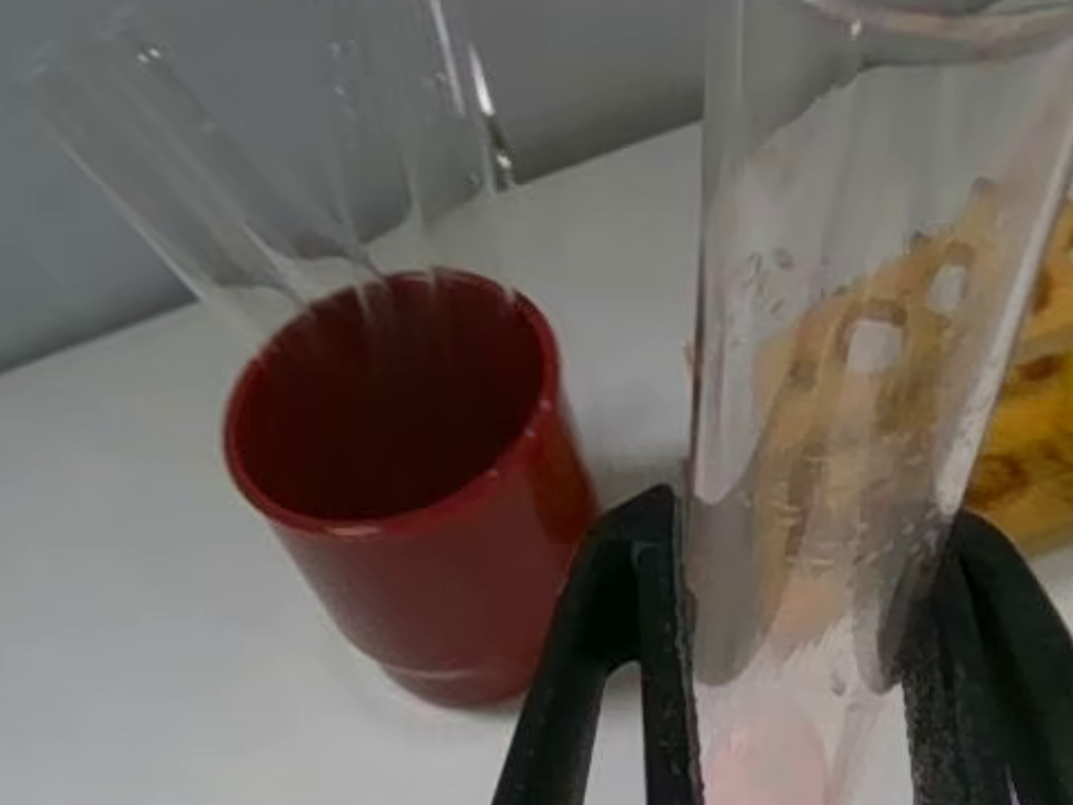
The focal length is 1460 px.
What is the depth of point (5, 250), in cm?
47.6
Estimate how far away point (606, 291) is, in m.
0.474
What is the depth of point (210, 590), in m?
0.433
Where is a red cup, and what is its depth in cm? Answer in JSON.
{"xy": [401, 444], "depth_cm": 38.2}
